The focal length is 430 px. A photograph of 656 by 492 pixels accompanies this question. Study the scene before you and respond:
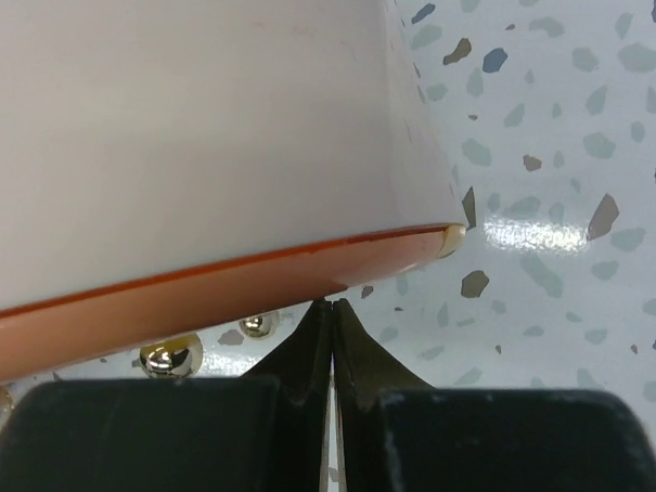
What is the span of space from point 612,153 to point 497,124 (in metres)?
0.065

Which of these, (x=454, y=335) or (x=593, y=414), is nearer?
(x=593, y=414)

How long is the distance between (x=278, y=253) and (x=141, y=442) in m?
0.063

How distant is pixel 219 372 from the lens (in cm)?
31.3

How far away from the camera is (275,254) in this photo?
0.092 metres

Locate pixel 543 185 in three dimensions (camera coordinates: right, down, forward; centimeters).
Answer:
(12.7, -3.5, 24.7)

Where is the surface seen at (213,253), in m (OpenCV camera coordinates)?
(-0.023, 0.001, 0.087)

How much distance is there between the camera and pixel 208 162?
0.091 metres

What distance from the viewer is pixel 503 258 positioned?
255 millimetres

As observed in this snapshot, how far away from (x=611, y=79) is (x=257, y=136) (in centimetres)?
23.4

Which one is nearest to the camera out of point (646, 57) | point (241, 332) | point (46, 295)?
point (46, 295)

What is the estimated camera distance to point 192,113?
0.303 ft

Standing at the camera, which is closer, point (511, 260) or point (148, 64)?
point (148, 64)

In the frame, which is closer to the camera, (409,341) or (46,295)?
(46,295)

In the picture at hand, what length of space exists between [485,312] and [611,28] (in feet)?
0.576

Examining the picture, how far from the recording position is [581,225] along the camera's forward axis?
242 millimetres

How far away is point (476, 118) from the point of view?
258mm

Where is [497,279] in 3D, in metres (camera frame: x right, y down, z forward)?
(0.103, 0.020, 0.256)

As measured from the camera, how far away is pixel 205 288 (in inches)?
3.47

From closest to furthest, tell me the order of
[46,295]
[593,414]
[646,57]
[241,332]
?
[593,414]
[46,295]
[646,57]
[241,332]

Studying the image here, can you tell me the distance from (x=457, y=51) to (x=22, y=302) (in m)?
0.262

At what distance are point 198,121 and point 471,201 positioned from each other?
0.203 meters

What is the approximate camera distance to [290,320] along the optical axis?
0.974 ft
